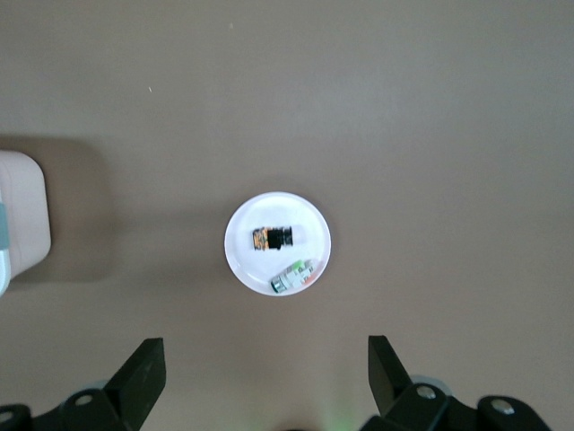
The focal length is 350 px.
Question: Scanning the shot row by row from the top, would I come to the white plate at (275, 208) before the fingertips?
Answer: yes

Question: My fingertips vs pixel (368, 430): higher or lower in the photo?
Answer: higher

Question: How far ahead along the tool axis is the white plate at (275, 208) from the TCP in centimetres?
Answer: about 44.7 cm

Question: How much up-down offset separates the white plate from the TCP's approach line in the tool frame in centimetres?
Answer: up 2.2 cm

